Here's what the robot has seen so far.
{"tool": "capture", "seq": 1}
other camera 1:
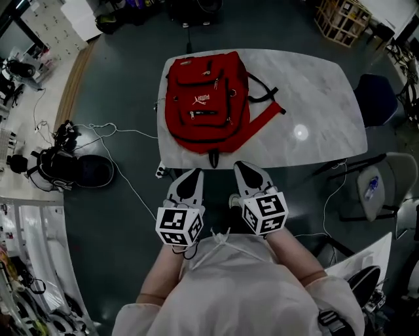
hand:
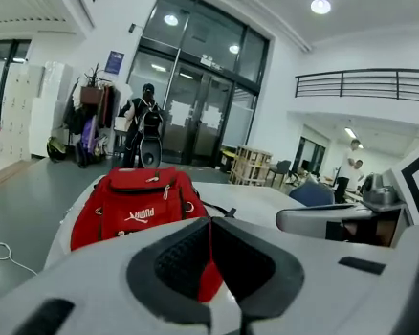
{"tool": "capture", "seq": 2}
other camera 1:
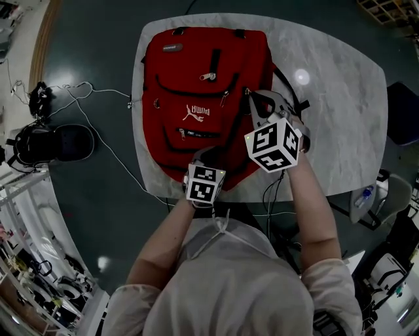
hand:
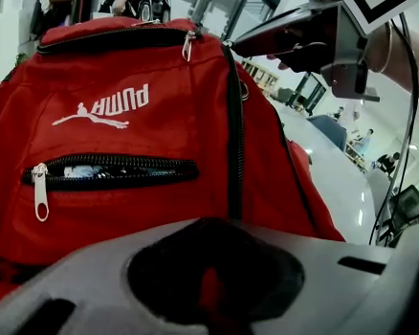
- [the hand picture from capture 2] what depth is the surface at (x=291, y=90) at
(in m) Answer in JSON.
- {"answer_m": 2.92}
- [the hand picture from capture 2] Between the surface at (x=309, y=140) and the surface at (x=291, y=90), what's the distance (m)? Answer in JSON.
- {"answer_m": 3.42}
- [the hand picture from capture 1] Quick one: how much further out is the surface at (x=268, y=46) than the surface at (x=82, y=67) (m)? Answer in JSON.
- {"answer_m": 1.70}
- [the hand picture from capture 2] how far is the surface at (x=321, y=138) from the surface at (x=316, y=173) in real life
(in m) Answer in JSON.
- {"answer_m": 0.43}
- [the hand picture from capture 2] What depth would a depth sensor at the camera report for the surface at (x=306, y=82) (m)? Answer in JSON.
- {"answer_m": 4.60}
